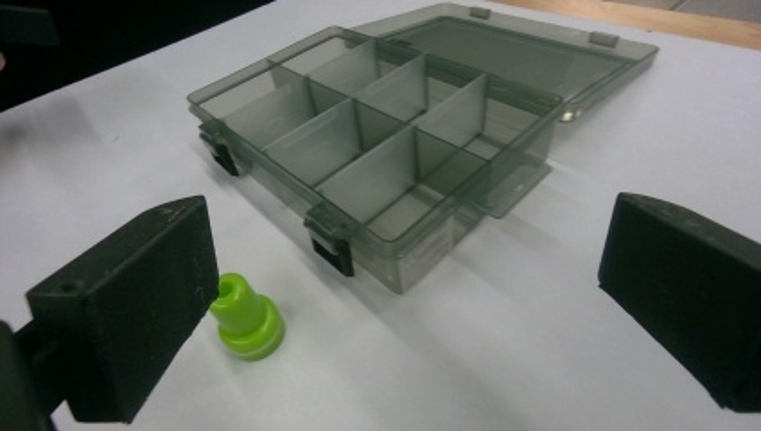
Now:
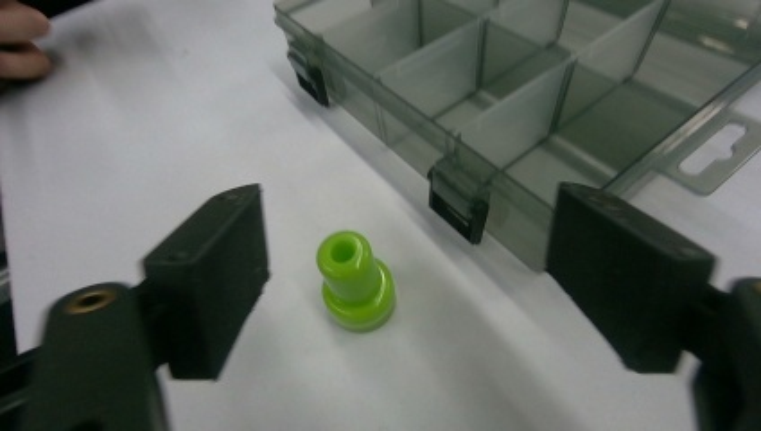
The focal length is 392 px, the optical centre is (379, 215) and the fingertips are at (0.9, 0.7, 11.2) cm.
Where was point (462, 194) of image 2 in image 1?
[325, 236]
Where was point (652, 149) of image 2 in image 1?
[459, 187]
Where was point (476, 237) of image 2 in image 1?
[349, 271]
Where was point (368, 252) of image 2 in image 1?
[246, 287]
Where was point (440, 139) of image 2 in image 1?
[308, 194]
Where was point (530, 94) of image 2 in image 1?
[381, 154]
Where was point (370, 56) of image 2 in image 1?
[269, 132]
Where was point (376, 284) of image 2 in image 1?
[260, 316]
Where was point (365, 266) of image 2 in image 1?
[243, 299]
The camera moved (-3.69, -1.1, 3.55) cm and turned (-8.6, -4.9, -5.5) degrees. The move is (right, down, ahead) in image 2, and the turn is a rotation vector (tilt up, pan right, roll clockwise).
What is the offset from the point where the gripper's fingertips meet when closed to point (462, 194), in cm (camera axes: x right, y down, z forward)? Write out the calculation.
Same point in image 1: (325, 236)
Lens distortion: small
Without the rotation = (325, 236) rotated by (8.6, 4.9, 5.5) degrees = (360, 173)
Parallax in x = 360 - 462 = -102 px
Pixels from centre = 360 - 379 = -19 px
Depth = (focal length * move right - pixels from centre * move ahead) / parallax = (392 * (-3.69) - (-19) * 3.55) / (-102) = (-1446.48 - (-67.45)) / (-102) = -1379.03 / (-102) = 13.5 cm
Right of the camera = (x - centre x) * depth / focal length = (462 - 379) * 13.5 / 392 = 2.9 cm
Down from the camera = (y - centre y) * depth / focal length = (194 - 215) * 13.5 / 392 = -0.7 cm
From the fingertips = (right, down, depth) - fingertips = (2.9, -0.7, 13.5) - (0.9, 0.7, 11.2) = (2.0, -1.4, 2.3) cm
If I closed now, would that point be between the fingertips? no
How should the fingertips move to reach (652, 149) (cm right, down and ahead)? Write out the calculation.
Same point in image 1: (459, 187)
Lens distortion: small
Without the rotation = (459, 187) rotated by (8.6, 4.9, 5.5) degrees = (502, 135)
Parallax in x = 502 - 652 = -150 px
Pixels from centre = 502 - 379 = 123 px
Depth = (focal length * move right - pixels from centre * move ahead) / parallax = (392 * (-3.69) - 123 * 3.55) / (-150) = (-1446.48 - 436.65) / (-150) = -1883.13 / (-150) = 12.6 cm
Right of the camera = (x - centre x) * depth / focal length = (652 - 379) * 12.6 / 392 = 8.8 cm
Down from the camera = (y - centre y) * depth / focal length = (149 - 215) * 12.6 / 392 = -2.1 cm
From the fingertips = (right, down, depth) - fingertips = (8.8, -2.1, 12.6) - (0.9, 0.7, 11.2) = (7.9, -2.8, 1.4) cm
If I closed now, would that point be between the fingertips? no
